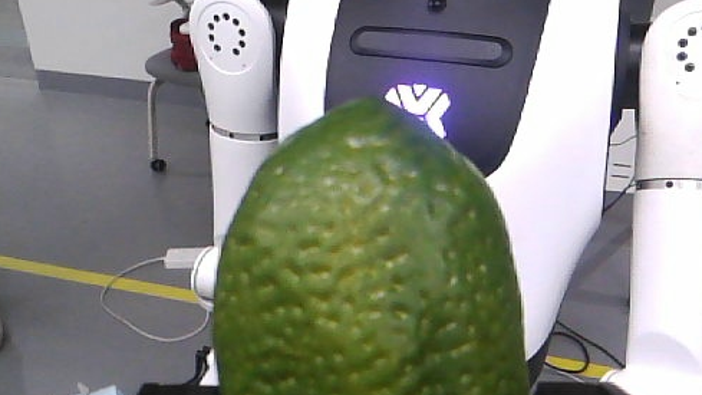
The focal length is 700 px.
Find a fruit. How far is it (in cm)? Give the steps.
Location: (369, 349)
Opposite edges: (220, 368), (521, 331)
Span in the image = √((521 − 220)² + (368 − 331)²) = 303 px
Real span ≈ 4.8 cm
Depth = focal length × real span / span in the image = 700 × 4.8 / 303 = 11.1 cm
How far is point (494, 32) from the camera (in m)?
0.573
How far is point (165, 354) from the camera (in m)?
2.061
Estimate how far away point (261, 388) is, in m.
0.107
